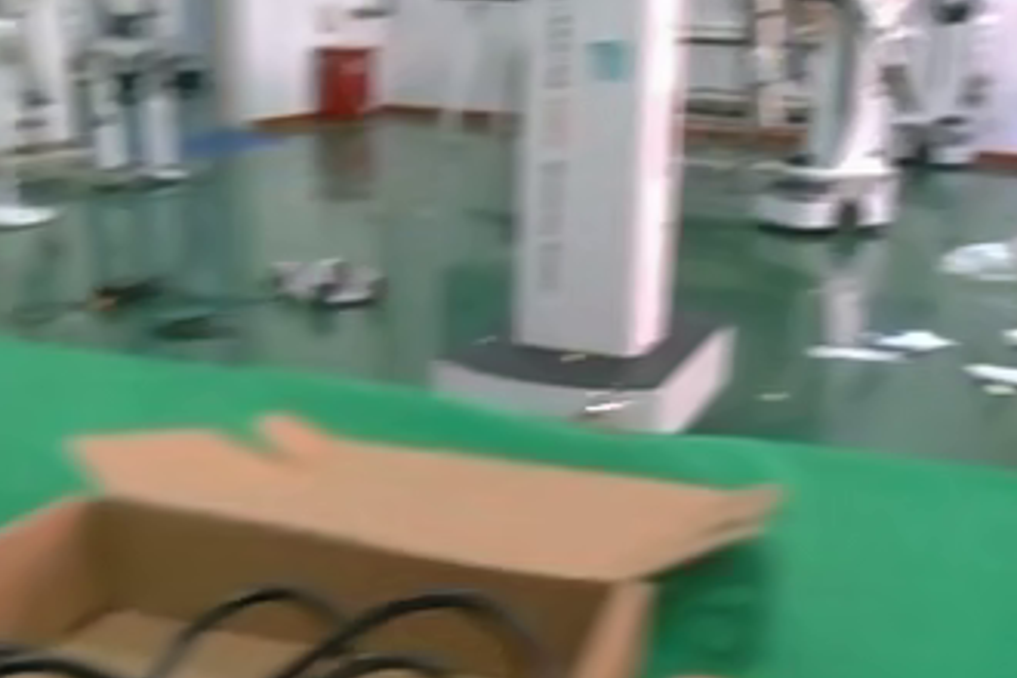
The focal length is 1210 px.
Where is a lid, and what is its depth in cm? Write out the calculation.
Position in the image: (596, 513)
Endpoints: (69, 445), (730, 543)
Size in the image = √((730 - 69)² + (543 - 445)²) = 668 px
Physical size ≈ 30.8 cm
Depth = focal length · physical size / size in the image = 1210 · 30.8 / 668 = 55.8 cm
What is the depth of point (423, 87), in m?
6.974
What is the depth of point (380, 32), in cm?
690.8
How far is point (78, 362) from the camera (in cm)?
86.0
